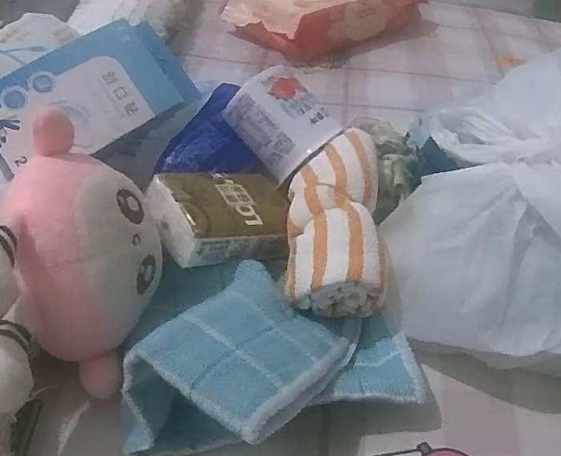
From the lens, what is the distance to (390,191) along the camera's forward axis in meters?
0.357

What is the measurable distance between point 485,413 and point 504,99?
0.587 feet

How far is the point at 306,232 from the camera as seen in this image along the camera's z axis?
0.991ft

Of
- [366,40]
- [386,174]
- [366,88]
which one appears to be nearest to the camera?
[386,174]

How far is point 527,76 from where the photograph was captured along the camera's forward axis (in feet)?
1.081

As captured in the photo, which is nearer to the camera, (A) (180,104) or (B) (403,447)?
(B) (403,447)

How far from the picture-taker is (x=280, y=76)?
380mm

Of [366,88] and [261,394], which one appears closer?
[261,394]

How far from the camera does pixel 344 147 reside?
1.145ft

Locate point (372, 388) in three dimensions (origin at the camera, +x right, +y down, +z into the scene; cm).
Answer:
(4.2, 7.3, 26.2)

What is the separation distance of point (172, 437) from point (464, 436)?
13.9cm

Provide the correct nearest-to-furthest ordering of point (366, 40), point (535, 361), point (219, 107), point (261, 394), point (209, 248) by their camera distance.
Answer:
point (261, 394), point (535, 361), point (209, 248), point (219, 107), point (366, 40)

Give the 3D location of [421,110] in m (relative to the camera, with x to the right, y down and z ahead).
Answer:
(0.118, -0.104, 0.500)

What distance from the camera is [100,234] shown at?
262 mm

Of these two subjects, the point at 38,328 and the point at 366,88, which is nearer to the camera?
the point at 38,328

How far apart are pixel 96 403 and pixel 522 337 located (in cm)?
20.8

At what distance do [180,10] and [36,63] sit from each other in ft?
1.000

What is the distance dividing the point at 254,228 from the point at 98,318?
97mm

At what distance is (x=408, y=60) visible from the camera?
0.580 metres

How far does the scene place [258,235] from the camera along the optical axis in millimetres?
322

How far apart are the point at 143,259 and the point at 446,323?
0.147m

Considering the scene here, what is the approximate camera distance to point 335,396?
255mm

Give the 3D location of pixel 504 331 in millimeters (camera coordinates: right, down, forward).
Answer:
(103, 46, 258)
